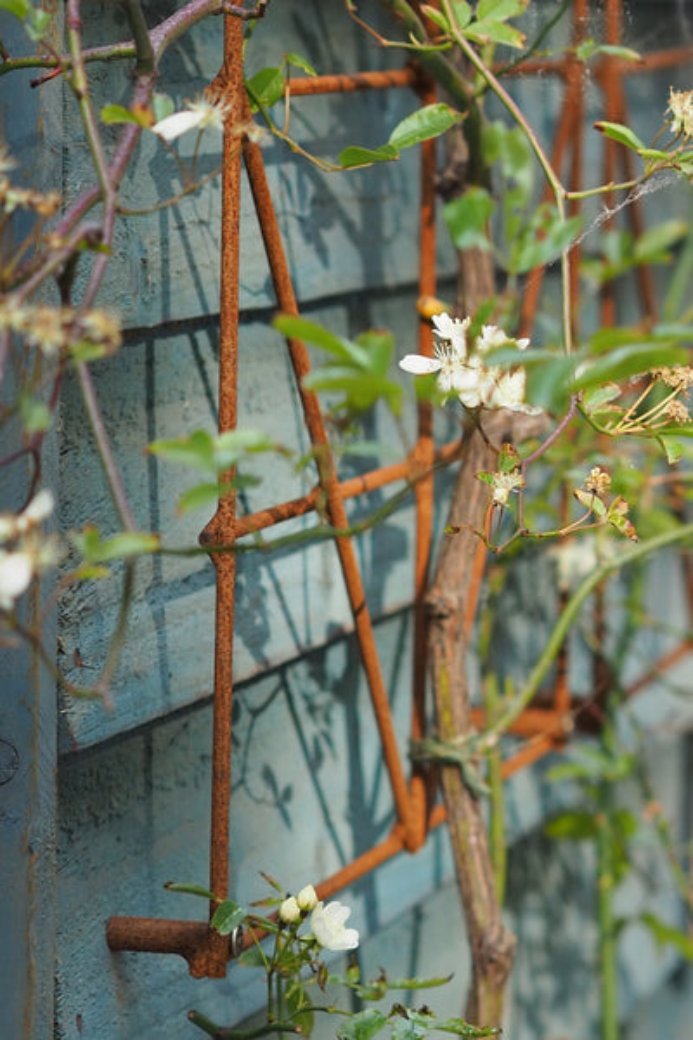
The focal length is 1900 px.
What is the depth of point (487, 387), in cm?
67.0
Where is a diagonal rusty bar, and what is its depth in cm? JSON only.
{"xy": [326, 479], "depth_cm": 73.1}
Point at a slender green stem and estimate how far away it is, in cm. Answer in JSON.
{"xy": [496, 796], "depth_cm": 97.6}
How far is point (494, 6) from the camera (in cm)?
75.0
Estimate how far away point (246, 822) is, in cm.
83.5
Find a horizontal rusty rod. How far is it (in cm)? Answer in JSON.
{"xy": [345, 491], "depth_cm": 81.4}
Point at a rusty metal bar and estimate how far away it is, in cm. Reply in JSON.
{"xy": [421, 487], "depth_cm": 91.1}
